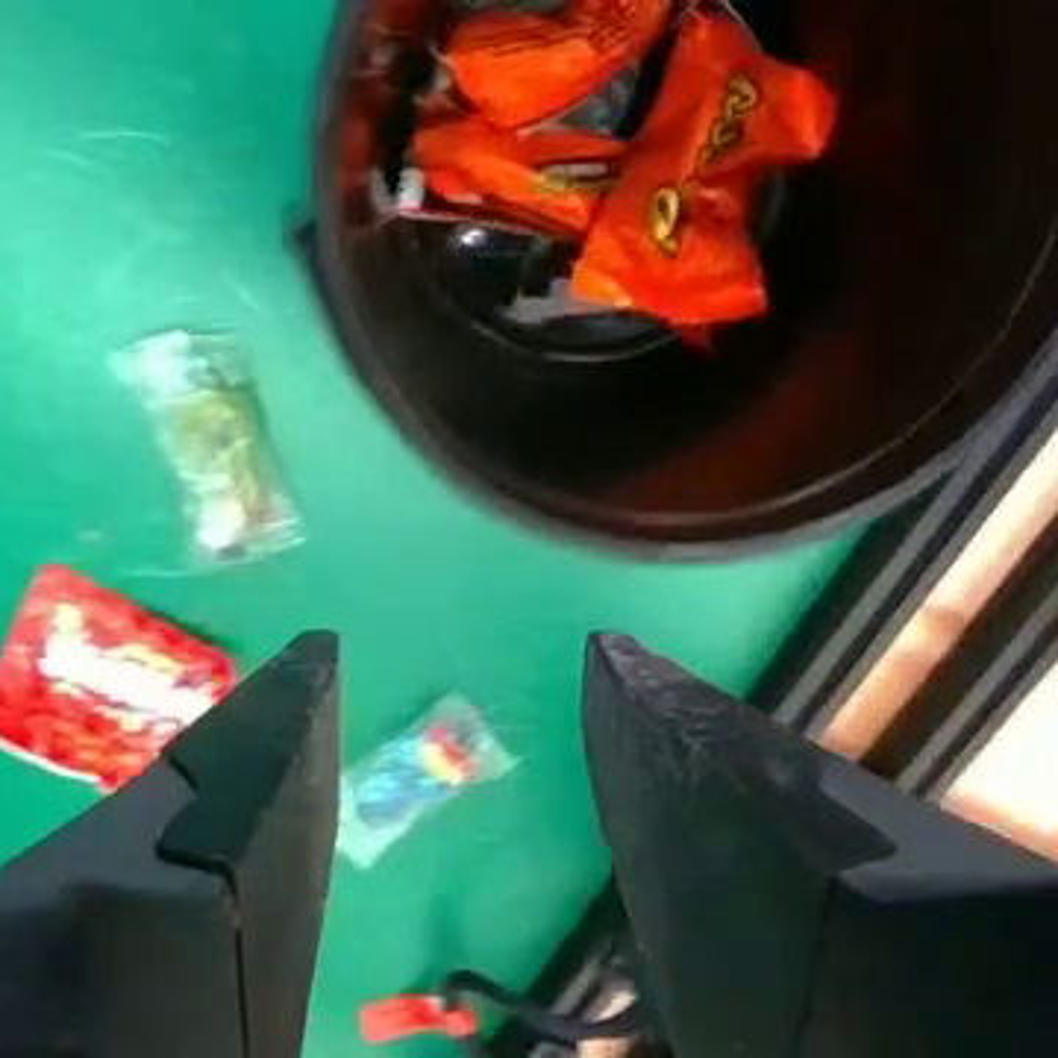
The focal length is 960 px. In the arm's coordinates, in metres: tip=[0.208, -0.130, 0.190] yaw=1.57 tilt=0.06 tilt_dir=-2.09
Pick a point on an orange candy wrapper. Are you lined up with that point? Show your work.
Orange candy wrapper: pixel (742, 119)
Spot straight below the gripper: (473, 495)
Error right in the image ≈ 0.069 m
Error up in the image ≈ 0.073 m
Image right, in the arm's axes = (cos(yaw), sin(yaw)) = (cos(1.57), sin(1.57)) = (0.001, 1.000)
Image up, in the arm's axes = (-sin(yaw), cos(yaw)) = (-1.000, 0.001)
Move = error right × image right + error up × image up = 0.069 × (0.001, 1.000) + 0.073 × (-1.000, 0.001) = (-0.073, 0.069) m
Target = tip + move = (0.208, -0.130) + (-0.073, 0.069) = (0.135, -0.061) m
Length of the move = √((-0.073)² + 0.069²) = 0.100 m
Lined up (within 0.02 m)? 0.100 ≥ 0.02, so no
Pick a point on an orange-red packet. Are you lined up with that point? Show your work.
Orange-red packet: pixel (527, 60)
Spot straight below the gripper: (473, 495)
Error right in the image ≈ 0.013 m
Error up in the image ≈ 0.086 m
Image right, in the arm's axes = (cos(yaw), sin(yaw)) = (cos(1.57), sin(1.57)) = (0.001, 1.000)
Image up, in the arm's axes = (-sin(yaw), cos(yaw)) = (-1.000, 0.001)
Move = error right × image right + error up × image up = 0.013 × (0.001, 1.000) + 0.086 × (-1.000, 0.001) = (-0.086, 0.013) m
Target = tip + move = (0.208, -0.130) + (-0.086, 0.013) = (0.122, -0.117) m
Length of the move = √((-0.086)² + 0.013²) = 0.087 m
Lined up (within 0.02 m)? 0.087 ≥ 0.02, so no
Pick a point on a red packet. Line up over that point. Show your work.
Red packet: pixel (110, 677)
Spot straight below the gripper: (473, 495)
Error right in the image ≈ -0.116 m
Error up in the image ≈ -0.097 m
Image right, in the arm's axes = (cos(yaw), sin(yaw)) = (cos(1.57), sin(1.57)) = (0.001, 1.000)
Image up, in the arm's axes = (-sin(yaw), cos(yaw)) = (-1.000, 0.001)
Move = error right × image right + error up × image up = -0.116 × (0.001, 1.000) + (-0.097) × (-1.000, 0.001) = (0.097, -0.116) m
Target = tip + move = (0.208, -0.130) + (0.097, -0.116) = (0.305, -0.246) m
Length of the move = √(0.097² + (-0.116)²) = 0.151 m
Lined up to begin with (within 0.02 m)? 0.151 ≥ 0.02, so no
